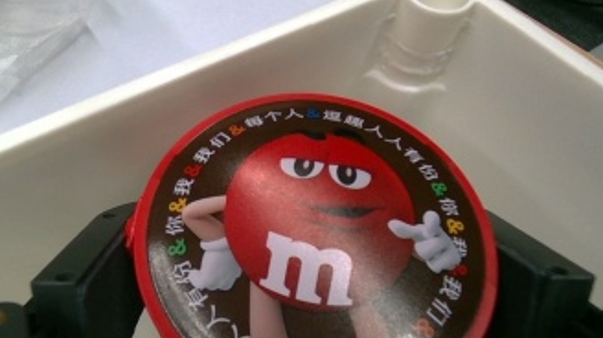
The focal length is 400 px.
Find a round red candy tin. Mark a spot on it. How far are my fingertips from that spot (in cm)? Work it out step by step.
Where the fingertips would meet: pixel (286, 219), depth ≈ 11.2 cm
Round red candy tin: pixel (311, 237), depth ≈ 6.2 cm
Forward = object depth − fingertip depth = 6.2 − 11.2 = -5.0 cm
Right of the fingertips ≈ 0.0 cm
Down from the fingertips ≈ 0.0 cm
Distance = √(forward² + right² + down²) = √((-5.0)² + 0.0² + 0.0²) = 5.0 cm
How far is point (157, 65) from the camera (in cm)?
19.9
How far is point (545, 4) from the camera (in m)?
1.319
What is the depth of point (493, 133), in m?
0.110
